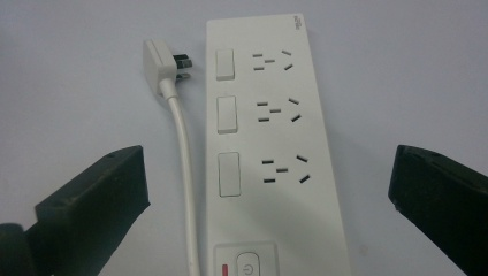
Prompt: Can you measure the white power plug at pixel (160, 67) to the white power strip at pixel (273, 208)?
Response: Roughly 0.133 m in a straight line.

